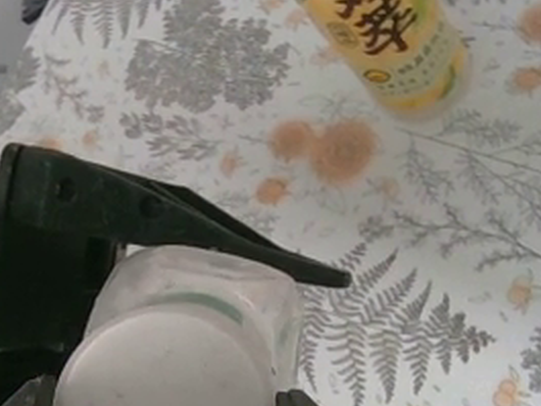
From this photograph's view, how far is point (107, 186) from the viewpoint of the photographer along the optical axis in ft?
0.774

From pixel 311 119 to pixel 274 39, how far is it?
0.262 feet

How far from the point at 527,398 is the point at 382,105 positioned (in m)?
0.213

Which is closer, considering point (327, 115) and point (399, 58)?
point (399, 58)

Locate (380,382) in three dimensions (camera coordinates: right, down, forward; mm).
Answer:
(66, 108, 485)

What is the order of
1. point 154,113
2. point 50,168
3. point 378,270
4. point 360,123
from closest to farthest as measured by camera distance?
point 50,168 < point 378,270 < point 360,123 < point 154,113

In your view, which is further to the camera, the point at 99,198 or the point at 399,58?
the point at 399,58

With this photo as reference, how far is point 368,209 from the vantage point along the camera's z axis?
1.744ft

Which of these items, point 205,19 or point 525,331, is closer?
point 525,331

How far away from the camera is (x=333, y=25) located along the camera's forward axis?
1.457ft

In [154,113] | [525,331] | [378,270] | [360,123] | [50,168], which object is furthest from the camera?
[154,113]

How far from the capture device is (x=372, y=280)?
0.512 metres

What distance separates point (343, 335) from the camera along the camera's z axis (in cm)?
50.7

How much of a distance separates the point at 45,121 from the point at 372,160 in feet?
1.043

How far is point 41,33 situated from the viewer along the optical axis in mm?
757

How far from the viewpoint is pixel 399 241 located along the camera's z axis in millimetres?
514

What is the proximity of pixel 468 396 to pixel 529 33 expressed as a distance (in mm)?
226

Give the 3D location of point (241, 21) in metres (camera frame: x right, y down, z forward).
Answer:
(-0.024, -0.139, 0.641)

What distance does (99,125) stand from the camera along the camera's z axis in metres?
0.678

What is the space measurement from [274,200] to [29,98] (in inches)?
11.56

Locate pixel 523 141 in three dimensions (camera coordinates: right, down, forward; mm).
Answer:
(148, -35, 501)

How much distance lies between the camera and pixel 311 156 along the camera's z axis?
22.32 inches

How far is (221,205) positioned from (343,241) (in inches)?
4.09
